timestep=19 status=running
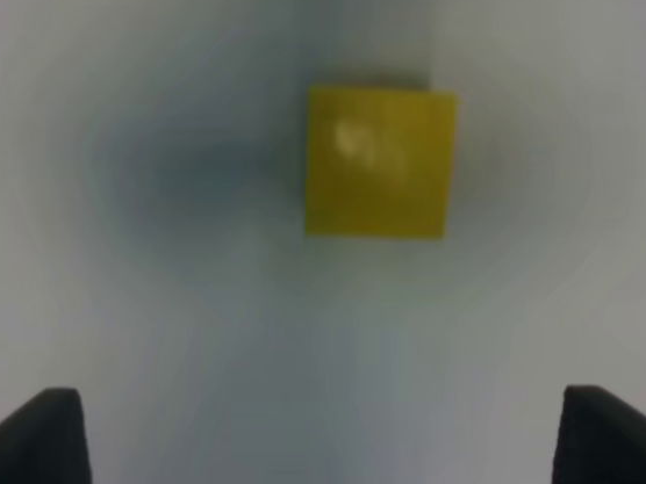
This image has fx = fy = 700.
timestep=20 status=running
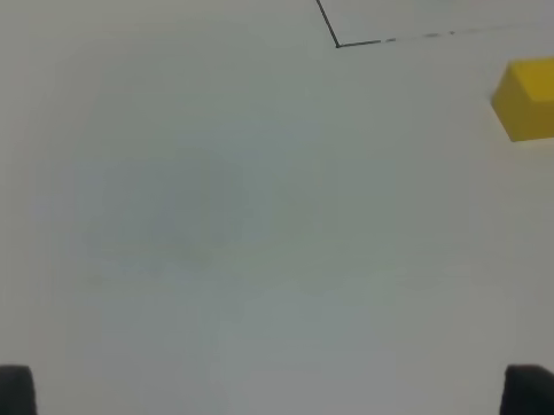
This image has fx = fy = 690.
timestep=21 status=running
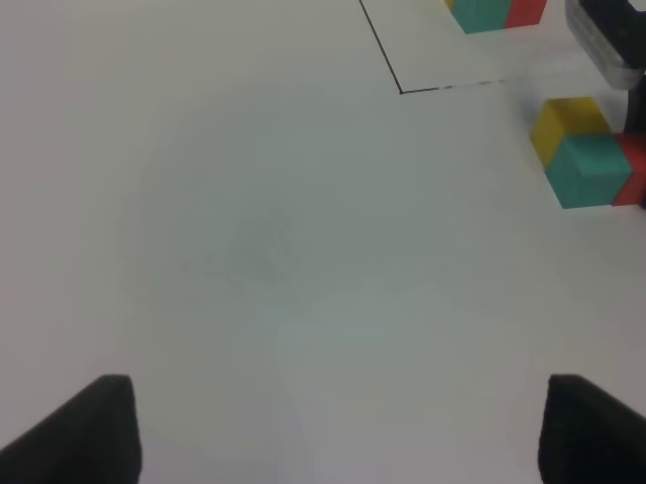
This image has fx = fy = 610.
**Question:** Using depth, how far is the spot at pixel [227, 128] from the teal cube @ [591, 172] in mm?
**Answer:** Close to 281 mm.

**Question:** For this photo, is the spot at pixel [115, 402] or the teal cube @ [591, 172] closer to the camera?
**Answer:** The spot at pixel [115, 402] is the nearer one.

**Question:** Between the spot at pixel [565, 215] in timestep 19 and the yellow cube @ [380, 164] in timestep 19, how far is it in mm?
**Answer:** They're about 80 mm apart.

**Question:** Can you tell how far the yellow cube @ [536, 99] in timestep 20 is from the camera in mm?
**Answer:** Approximately 465 mm.

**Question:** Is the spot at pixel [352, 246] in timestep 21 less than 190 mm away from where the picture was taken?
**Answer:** no

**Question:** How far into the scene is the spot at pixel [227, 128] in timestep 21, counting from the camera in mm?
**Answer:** Depth: 504 mm.

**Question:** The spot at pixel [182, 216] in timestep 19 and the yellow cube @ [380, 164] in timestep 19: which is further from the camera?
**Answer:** The spot at pixel [182, 216] in timestep 19 is further away.

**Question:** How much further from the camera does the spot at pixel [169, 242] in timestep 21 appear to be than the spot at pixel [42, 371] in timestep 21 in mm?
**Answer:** Just about 60 mm.

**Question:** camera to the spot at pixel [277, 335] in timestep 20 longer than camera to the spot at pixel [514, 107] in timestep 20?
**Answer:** no

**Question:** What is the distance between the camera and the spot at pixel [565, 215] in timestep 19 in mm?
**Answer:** Close to 241 mm.

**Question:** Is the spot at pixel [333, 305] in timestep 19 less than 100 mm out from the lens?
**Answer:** no

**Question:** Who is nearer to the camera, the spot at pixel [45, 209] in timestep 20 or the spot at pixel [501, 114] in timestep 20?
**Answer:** Closer: the spot at pixel [45, 209] in timestep 20

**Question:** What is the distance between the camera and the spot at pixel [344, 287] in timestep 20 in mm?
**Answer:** I'd say 415 mm.

